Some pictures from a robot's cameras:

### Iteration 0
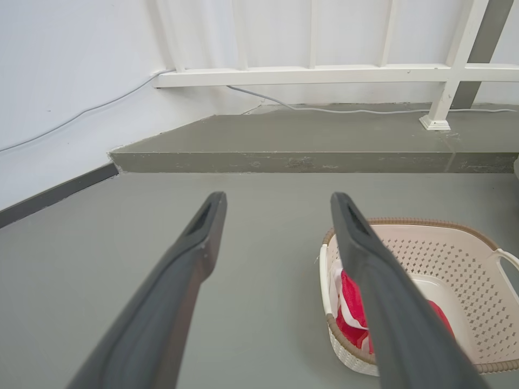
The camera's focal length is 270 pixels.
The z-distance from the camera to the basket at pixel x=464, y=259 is 0.455m.
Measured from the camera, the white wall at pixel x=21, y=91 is 0.616m away.
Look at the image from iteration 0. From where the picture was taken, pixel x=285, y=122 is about 0.881m away.

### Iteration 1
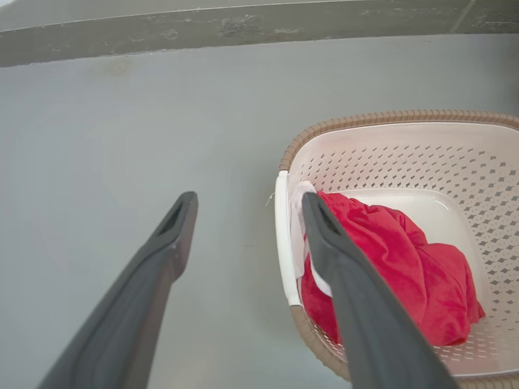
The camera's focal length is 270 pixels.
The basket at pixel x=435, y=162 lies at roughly 0.337m from the camera.
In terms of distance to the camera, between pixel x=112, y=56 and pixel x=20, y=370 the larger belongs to pixel x=112, y=56.
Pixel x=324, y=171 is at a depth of 0.334m.
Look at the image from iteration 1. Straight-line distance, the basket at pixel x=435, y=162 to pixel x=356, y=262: 0.329m.
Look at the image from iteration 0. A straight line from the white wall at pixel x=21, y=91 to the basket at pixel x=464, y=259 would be 1.016m long.

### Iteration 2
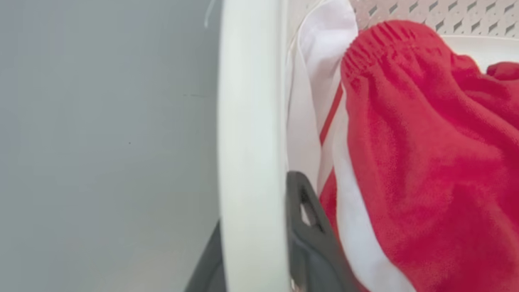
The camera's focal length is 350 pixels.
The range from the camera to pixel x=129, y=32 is 0.227m.
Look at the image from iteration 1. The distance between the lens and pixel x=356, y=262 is 0.076m.

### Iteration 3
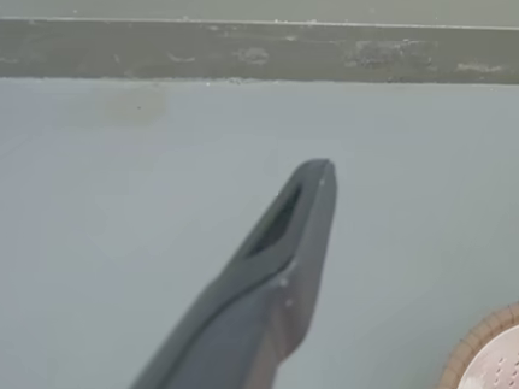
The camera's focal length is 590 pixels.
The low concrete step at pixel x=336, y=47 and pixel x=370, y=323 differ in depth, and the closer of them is pixel x=370, y=323.
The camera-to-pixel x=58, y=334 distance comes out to 0.505m.
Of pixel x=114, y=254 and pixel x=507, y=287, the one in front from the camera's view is pixel x=507, y=287.
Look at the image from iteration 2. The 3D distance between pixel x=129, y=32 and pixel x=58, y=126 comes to 0.074m.

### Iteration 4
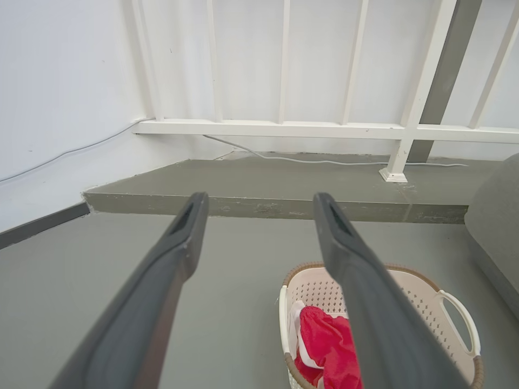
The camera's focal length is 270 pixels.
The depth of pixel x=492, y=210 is 0.577m.
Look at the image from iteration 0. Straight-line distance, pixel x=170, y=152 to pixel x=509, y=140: 0.999m.
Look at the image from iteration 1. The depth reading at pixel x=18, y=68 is 0.497m.
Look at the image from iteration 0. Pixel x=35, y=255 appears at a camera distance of 0.658m.
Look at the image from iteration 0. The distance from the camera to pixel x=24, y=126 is 0.657m.
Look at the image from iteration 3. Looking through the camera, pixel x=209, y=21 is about 0.564m away.
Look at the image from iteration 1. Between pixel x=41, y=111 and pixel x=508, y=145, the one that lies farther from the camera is pixel x=41, y=111.
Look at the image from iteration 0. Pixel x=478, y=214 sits 0.621m from the camera.
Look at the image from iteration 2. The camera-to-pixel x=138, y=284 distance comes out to 0.205m.
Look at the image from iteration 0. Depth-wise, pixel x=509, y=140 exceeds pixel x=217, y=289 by 0.160m.
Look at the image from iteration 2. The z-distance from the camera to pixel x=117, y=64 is 0.224m.
